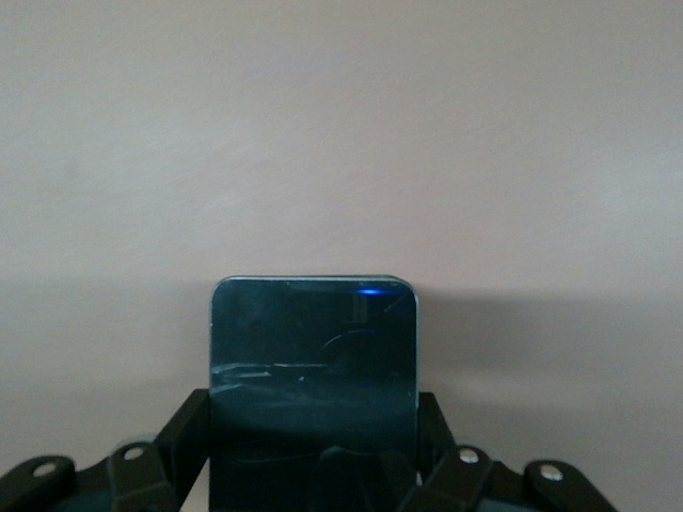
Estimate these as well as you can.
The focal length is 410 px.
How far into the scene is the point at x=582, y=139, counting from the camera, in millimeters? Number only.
177
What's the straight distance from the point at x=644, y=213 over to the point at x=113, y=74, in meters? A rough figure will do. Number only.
0.24
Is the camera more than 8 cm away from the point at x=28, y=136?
yes
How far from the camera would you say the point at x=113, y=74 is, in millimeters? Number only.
182
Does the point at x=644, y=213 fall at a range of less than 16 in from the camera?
yes
